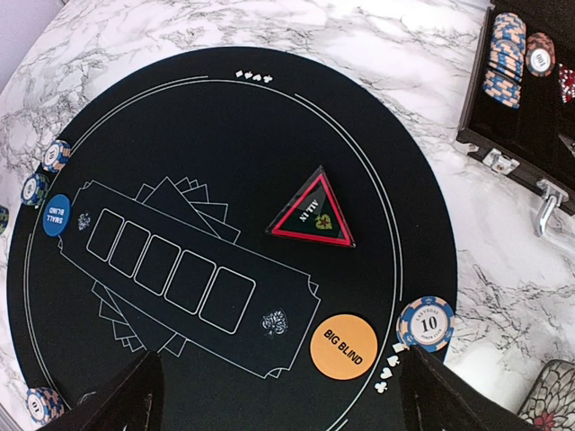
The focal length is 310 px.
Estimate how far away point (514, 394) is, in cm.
17.2
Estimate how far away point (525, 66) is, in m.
0.23
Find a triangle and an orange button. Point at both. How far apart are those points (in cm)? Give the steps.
Triangle: at (312, 217), depth ~ 23.5 cm
Orange button: at (344, 341), depth ~ 20.7 cm
Gap in the image plane ~ 9.2 cm
Depth gap = 23.5 - 20.7 = 2.8 cm
Distance = sqrt(gap in the image plane**2 + depth gap**2) = sqrt(9.2**2 + 2.8**2) = 9.6 cm
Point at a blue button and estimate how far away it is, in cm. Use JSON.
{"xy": [57, 213], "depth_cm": 28.4}
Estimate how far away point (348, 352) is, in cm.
20.4
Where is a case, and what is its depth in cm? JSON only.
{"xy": [526, 143], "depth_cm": 20.5}
